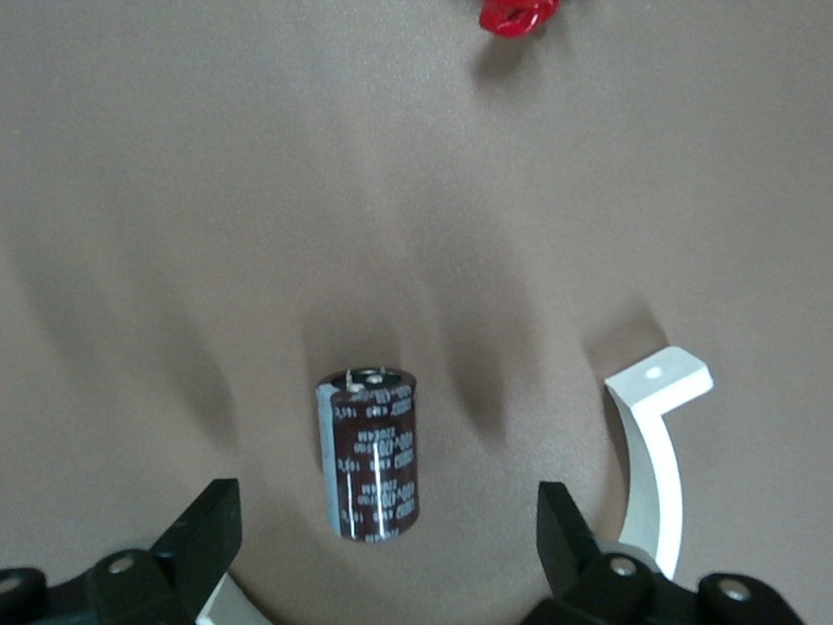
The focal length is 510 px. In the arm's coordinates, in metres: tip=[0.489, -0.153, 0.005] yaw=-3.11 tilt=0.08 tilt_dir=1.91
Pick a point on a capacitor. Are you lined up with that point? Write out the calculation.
Capacitor: at (370, 452)
Going straight down, the gripper lands at: (389, 508)
Gap right in the picture ≈ -0.004 m
Gap up in the picture ≈ 0.027 m
Picture right, in the arm's axes = (cos(yaw), sin(yaw)) = (cos(-3.11), sin(-3.11)) = (-1.000, -0.032)
Picture up, in the arm's axes = (-sin(yaw), cos(yaw)) = (0.032, -1.000)
Move = gap right × picture right + gap up × picture up = -0.004 × (-1.000, -0.032) + 0.027 × (0.032, -1.000) = (0.005, -0.027) m
Target = tip + move = (0.489, -0.153) + (0.005, -0.027) = (0.494, -0.180) m
Distance to move = √(0.005² + (-0.027)²) = 0.027 m
Lined up (within 0.02 m)? 0.027 ≥ 0.02, so no
